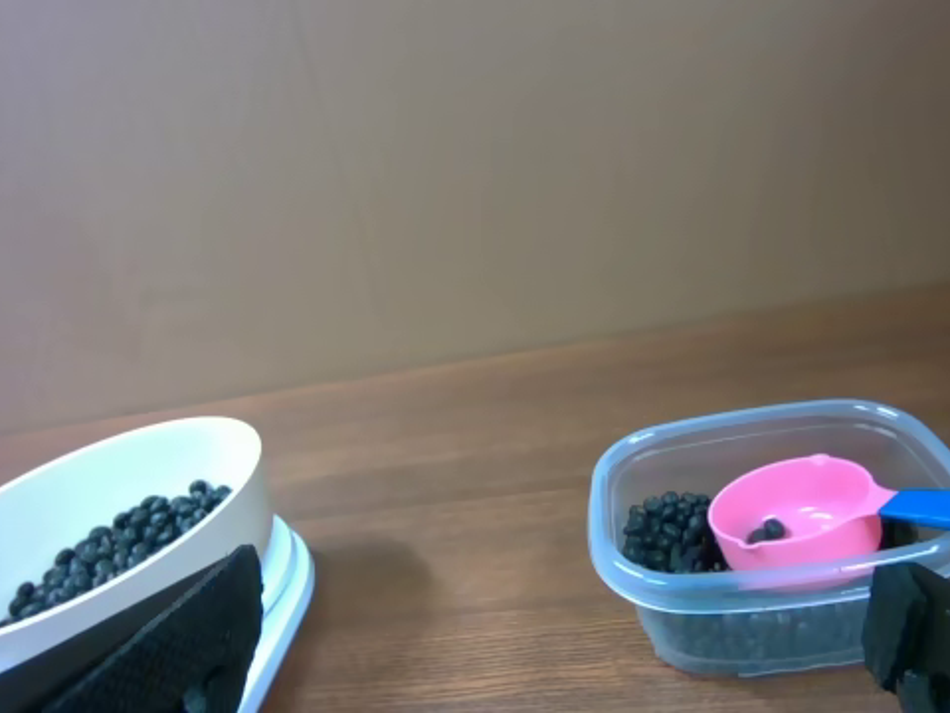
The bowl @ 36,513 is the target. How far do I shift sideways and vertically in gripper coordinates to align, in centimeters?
left by 30.3 centimeters; down by 15.8 centimeters
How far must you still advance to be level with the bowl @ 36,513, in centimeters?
~21.4 centimeters
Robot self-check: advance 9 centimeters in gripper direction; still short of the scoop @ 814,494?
yes
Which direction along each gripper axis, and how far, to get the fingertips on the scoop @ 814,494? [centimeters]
right by 11.6 centimeters; down by 12.0 centimeters; forward by 18.5 centimeters
